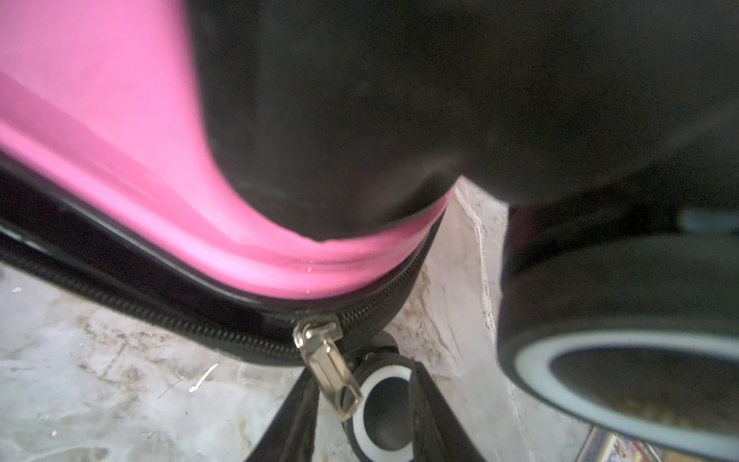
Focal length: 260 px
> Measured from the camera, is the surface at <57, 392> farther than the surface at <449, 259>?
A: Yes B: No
B
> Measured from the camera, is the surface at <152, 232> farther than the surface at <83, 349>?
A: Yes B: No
B
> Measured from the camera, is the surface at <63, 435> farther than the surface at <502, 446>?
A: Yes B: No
B
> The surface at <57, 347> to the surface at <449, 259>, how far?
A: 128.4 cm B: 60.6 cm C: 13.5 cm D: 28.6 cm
D
